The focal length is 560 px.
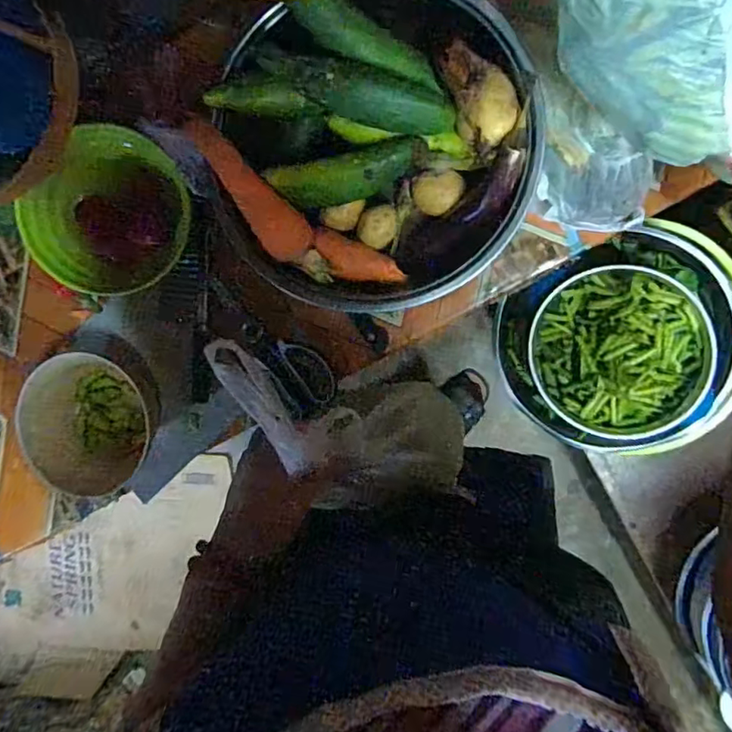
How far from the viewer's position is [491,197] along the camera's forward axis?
18.74 inches

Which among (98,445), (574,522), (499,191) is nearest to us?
(499,191)

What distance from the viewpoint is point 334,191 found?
49.4cm

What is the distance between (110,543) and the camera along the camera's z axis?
1.513 m

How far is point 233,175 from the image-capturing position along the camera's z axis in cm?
48.5

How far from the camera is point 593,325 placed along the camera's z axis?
2.185 ft

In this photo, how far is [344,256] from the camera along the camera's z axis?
51.6 centimetres

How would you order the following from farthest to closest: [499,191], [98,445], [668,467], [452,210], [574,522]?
[574,522] → [668,467] → [98,445] → [452,210] → [499,191]

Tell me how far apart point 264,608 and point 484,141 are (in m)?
0.413

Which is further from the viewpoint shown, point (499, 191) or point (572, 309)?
point (572, 309)

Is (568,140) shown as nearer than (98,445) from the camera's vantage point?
Yes

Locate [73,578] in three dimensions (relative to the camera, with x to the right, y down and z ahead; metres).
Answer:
(-0.766, 0.543, 1.560)

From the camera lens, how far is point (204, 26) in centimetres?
48.1

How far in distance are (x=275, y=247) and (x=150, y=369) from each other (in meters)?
0.241

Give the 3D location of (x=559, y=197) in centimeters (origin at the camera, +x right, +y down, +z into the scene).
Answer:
(18.0, -15.9, 50.6)

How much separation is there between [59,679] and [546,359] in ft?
5.326

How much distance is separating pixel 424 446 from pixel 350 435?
7.6 cm

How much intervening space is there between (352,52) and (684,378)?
529 mm

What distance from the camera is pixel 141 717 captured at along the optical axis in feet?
1.346

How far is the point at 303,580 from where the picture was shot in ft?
1.577

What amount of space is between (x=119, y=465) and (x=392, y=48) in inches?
21.68

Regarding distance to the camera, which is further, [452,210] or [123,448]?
[123,448]

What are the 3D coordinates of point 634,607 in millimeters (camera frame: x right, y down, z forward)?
(559, 491, 1238)
